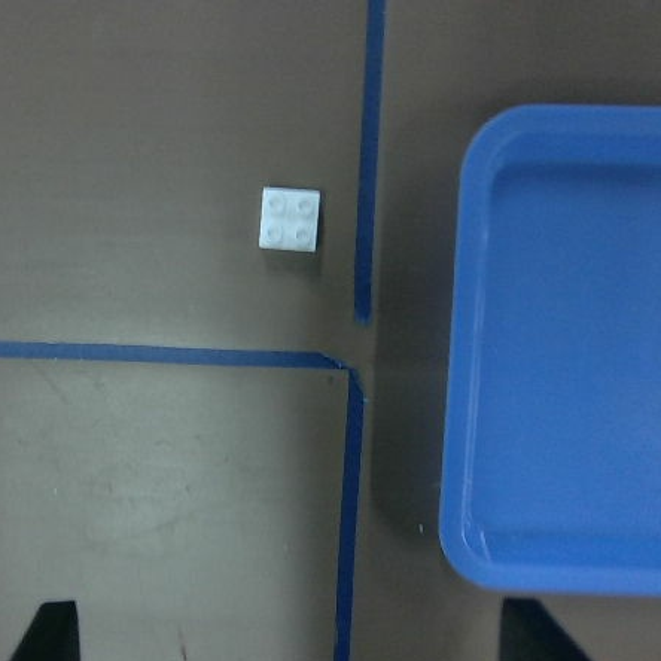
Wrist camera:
To reach the blue tray located at [578, 442], the hand has to go right.
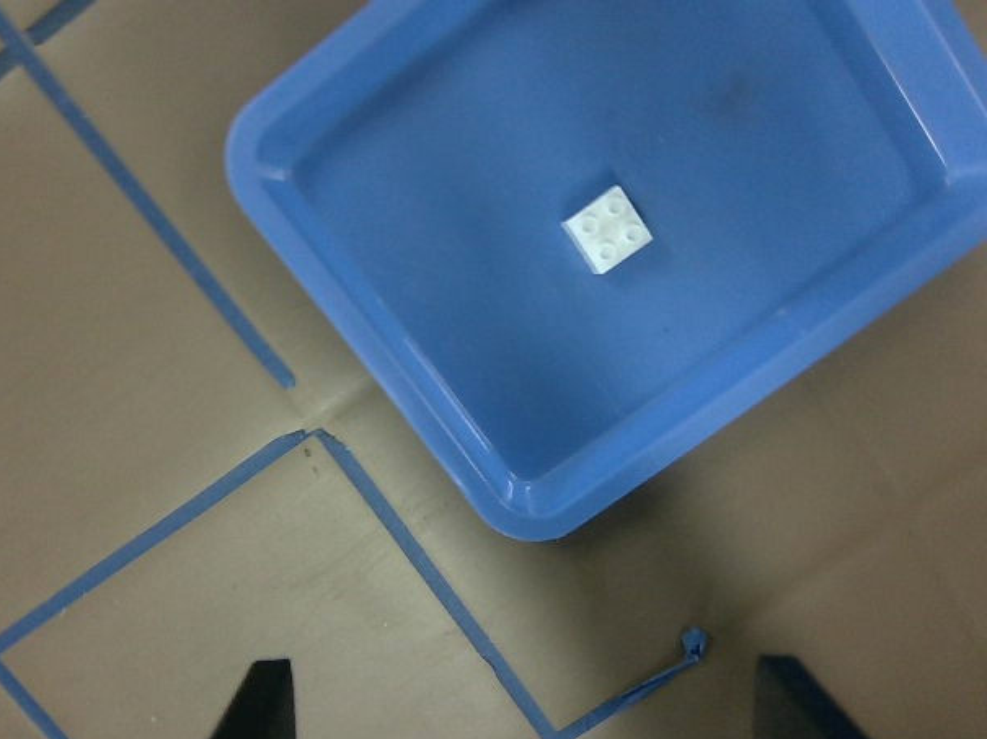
To reach the blue tray located at [793, 142], the hand has to go right.
